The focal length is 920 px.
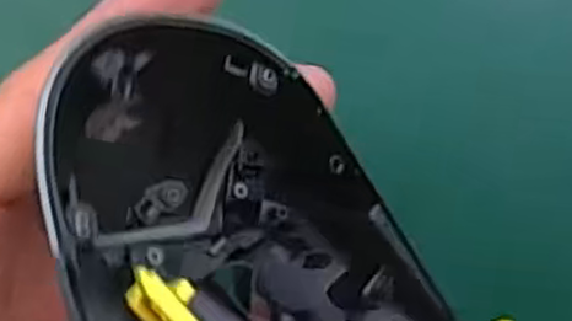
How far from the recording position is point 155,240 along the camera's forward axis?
21.1 cm

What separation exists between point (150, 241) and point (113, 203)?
13 millimetres

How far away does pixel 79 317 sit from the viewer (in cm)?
17.4

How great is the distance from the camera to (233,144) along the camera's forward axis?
0.224 metres

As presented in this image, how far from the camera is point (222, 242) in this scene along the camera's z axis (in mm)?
222

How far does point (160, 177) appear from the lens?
0.735ft

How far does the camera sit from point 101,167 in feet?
0.698

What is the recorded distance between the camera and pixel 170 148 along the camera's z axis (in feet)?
0.740

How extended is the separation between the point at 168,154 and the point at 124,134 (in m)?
0.014

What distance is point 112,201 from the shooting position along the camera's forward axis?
214 mm

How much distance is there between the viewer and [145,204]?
0.723 feet

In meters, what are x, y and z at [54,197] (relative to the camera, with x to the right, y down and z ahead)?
(-0.044, 0.007, 0.175)

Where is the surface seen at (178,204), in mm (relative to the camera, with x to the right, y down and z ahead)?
(-26, 11, 226)

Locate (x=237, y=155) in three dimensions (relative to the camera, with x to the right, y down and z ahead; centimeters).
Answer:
(-1.2, -0.1, 22.4)

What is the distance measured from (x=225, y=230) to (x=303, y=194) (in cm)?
2.6
